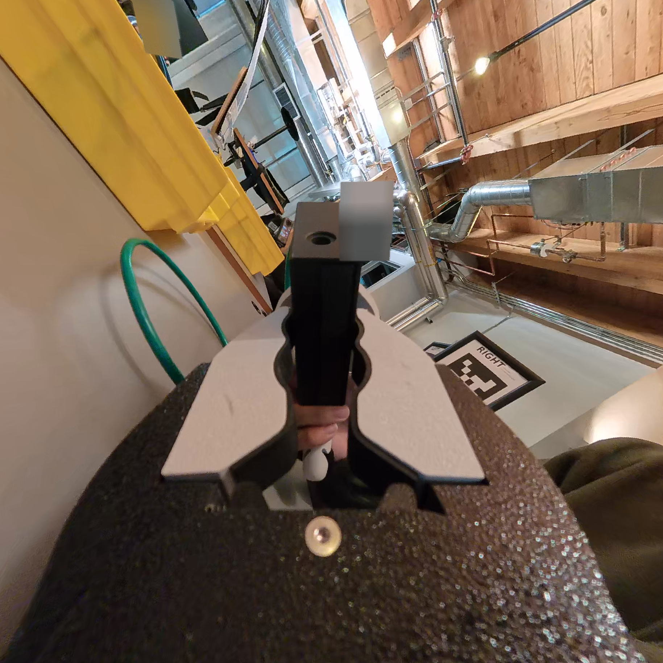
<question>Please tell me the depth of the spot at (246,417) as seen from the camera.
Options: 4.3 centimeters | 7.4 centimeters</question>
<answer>7.4 centimeters</answer>
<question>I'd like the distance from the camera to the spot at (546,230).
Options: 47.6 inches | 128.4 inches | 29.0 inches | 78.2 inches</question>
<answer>128.4 inches</answer>
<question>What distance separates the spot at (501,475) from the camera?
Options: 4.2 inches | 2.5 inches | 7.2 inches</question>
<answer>2.5 inches</answer>
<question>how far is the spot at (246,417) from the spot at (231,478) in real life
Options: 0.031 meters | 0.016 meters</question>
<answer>0.016 meters</answer>
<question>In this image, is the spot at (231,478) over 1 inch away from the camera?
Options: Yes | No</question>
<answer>Yes</answer>
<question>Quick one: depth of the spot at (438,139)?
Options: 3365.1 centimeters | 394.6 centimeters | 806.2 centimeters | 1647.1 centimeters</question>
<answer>394.6 centimeters</answer>
